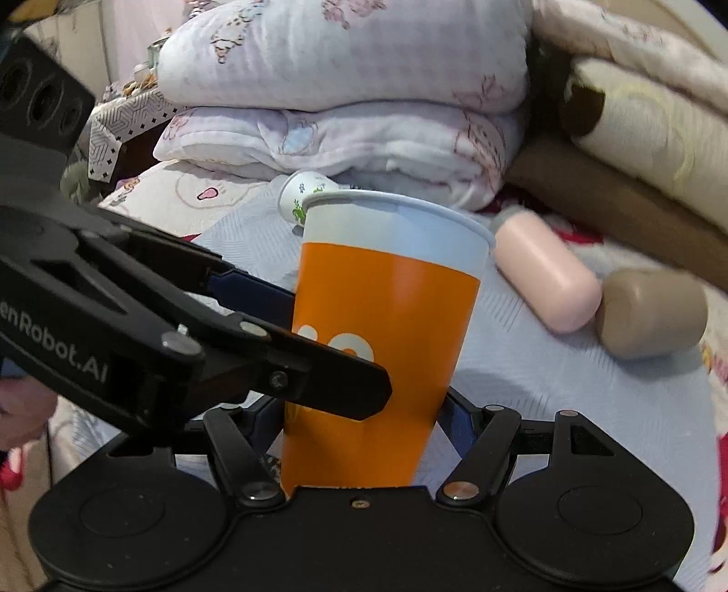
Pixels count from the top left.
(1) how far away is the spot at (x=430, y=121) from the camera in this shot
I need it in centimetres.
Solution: approximately 34.7 cm
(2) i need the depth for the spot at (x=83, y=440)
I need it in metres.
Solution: approximately 0.193 m
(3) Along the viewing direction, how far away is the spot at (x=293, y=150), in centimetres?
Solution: approximately 44.0 cm
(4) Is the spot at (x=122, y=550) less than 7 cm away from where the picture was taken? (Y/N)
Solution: Y
